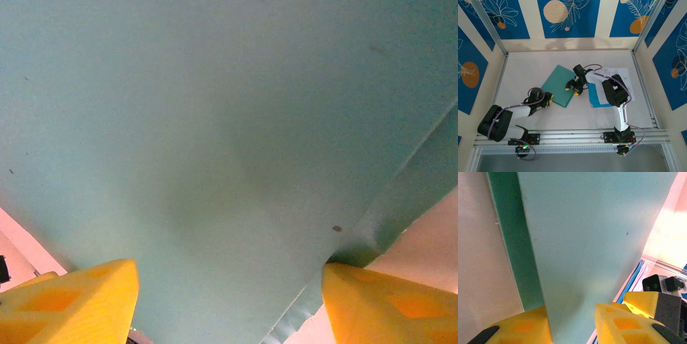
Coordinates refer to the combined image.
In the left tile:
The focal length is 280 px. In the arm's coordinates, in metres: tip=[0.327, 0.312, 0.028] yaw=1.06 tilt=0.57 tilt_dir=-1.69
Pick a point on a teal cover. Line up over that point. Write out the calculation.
Teal cover: at (215, 129)
Spot straight below the gripper: (251, 243)
Error right in the picture ≈ -0.014 m
Error up in the picture ≈ 0.043 m
Picture right, in the arm's axes = (cos(yaw), sin(yaw)) = (cos(1.06), sin(1.06)) = (0.489, 0.872)
Picture up, in the arm's axes = (-sin(yaw), cos(yaw)) = (-0.872, 0.489)
Move = error right · picture right + error up · picture up = -0.014 · (0.489, 0.872) + 0.043 · (-0.872, 0.489) = (-0.044, 0.009) m
Goal = tip + move = (0.327, 0.312) + (-0.044, 0.009) = (0.283, 0.321) m
Distance to move = √((-0.044)² + 0.009²) = 0.045 m
Lined up to begin with (within 0.02 m)? 0.045 ≥ 0.02, so no
